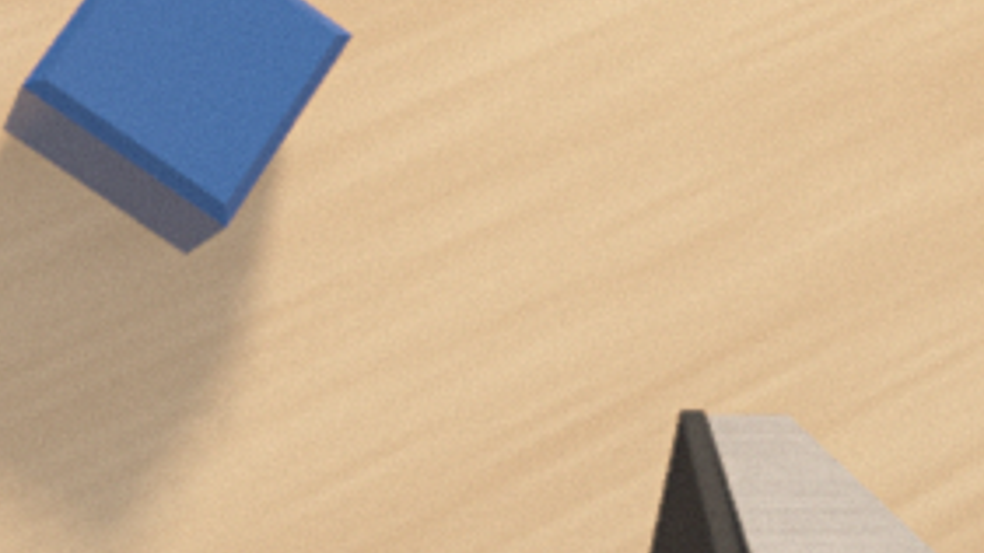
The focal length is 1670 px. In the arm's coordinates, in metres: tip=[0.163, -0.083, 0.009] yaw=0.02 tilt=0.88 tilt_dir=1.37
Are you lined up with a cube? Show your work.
Cube: at (176, 78)
Going straight down, the gripper lands at: (41, 487)
Gap right in the image ≈ 0.009 m
Gap up in the image ≈ 0.037 m
Image right, in the arm's axes = (cos(yaw), sin(yaw)) = (cos(0.02), sin(0.02)) = (1.000, 0.020)
Image up, in the arm's axes = (-sin(yaw), cos(yaw)) = (-0.020, 1.000)
Move = gap right × image right + gap up × image up = 0.009 × (1.000, 0.020) + 0.037 × (-0.020, 1.000) = (0.008, 0.037) m
Goal = tip + move = (0.163, -0.083) + (0.008, 0.037) = (0.171, -0.046) m
Distance to move = √(0.008² + 0.037²) = 0.038 m
Lined up (within 0.02 m)? 0.038 ≥ 0.02, so no
